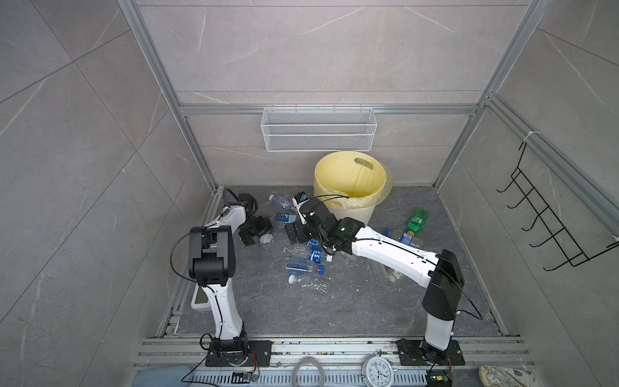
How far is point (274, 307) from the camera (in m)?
0.84
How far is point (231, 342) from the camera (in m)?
0.64
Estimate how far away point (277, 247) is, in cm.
100.1
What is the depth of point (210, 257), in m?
0.56
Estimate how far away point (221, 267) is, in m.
0.54
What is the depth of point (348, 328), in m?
0.80
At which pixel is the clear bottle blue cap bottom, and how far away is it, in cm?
(295, 263), 88.5 cm
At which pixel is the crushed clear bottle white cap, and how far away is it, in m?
(293, 279), 0.880 m
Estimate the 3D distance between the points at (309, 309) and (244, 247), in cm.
37.7
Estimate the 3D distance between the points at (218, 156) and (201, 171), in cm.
11.9
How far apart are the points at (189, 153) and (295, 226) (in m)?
0.69
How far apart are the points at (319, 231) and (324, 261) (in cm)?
36.7
